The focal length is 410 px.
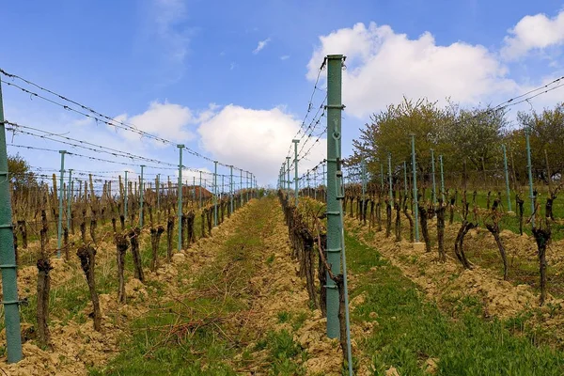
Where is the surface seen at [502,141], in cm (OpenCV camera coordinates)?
(1959, -414, 3688)

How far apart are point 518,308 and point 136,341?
5549 mm

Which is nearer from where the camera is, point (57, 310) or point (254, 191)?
point (57, 310)

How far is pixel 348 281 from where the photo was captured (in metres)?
8.77

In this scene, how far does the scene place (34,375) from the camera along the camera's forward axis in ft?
15.2

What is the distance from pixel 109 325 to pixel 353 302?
12.9 ft

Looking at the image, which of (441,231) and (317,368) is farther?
(441,231)

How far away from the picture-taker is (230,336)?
623cm

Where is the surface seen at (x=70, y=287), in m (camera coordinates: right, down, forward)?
(-4.24, 1.98, 8.29)

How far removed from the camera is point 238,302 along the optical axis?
310 inches

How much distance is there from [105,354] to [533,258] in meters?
9.23

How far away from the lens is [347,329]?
4168mm

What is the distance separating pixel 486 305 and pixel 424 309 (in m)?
0.92

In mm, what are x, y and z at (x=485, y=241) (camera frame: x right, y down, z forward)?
(5810, 1516, 11844)

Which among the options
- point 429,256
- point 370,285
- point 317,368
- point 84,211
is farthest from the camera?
point 84,211

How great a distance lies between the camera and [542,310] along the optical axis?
5816 mm

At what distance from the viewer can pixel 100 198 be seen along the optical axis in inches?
933

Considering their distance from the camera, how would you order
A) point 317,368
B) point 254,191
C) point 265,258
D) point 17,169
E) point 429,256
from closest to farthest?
point 317,368 → point 429,256 → point 265,258 → point 17,169 → point 254,191

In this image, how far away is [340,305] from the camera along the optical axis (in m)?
4.55

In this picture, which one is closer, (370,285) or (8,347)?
(8,347)

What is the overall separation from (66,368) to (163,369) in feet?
3.80

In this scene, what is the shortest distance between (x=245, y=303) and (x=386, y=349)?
3.76m

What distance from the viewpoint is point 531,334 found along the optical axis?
518 cm
